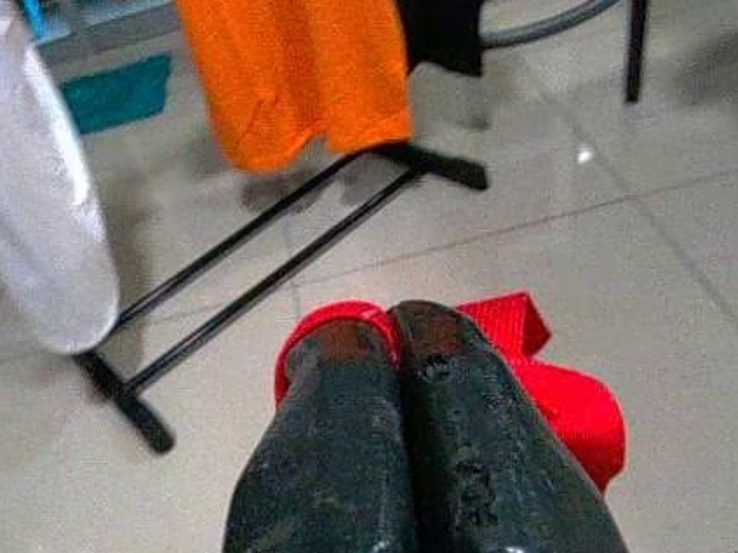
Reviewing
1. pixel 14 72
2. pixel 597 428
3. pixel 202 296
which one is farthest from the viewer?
pixel 202 296

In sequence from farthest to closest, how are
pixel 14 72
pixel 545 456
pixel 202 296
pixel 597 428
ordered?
pixel 202 296, pixel 14 72, pixel 597 428, pixel 545 456

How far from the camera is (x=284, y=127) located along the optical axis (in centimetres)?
106.7

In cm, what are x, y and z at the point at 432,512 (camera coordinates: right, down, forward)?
(0.6, 2.1, 6.3)

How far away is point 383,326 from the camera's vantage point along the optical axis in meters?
0.09

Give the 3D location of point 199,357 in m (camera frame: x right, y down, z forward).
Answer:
(-0.246, 0.117, 1.004)

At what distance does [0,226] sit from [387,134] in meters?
0.54

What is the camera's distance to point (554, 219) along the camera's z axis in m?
1.05

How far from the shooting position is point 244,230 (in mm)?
1174

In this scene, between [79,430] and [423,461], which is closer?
[423,461]

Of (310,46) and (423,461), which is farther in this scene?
(310,46)

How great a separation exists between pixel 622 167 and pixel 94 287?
0.79 metres

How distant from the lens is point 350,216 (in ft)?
3.76

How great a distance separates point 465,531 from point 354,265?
1015mm

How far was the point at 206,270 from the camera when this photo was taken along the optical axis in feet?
3.75

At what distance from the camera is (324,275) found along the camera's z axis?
107.1 centimetres

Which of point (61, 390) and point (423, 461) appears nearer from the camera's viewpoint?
point (423, 461)

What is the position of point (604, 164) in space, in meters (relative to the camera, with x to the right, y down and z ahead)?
(0.368, -0.176, 1.120)

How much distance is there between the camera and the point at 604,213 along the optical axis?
1.04 metres

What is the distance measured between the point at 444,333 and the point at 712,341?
2.913ft

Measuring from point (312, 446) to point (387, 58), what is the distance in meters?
0.95

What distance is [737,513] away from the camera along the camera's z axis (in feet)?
2.39
